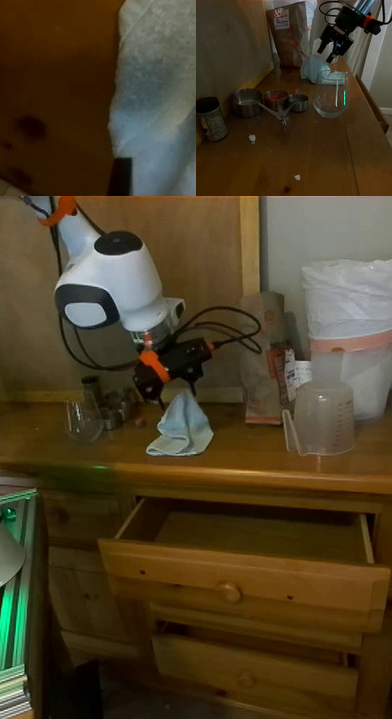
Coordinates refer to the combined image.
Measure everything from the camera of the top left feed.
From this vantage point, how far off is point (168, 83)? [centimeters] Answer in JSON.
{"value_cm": 24.7}
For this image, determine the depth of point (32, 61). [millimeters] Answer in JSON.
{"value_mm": 285}
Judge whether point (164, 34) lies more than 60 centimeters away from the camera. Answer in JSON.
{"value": false}
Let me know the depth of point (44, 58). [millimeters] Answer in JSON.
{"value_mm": 280}
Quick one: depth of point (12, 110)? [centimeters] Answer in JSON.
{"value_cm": 32.6}
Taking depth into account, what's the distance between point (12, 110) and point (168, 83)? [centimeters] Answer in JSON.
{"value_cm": 13.4}
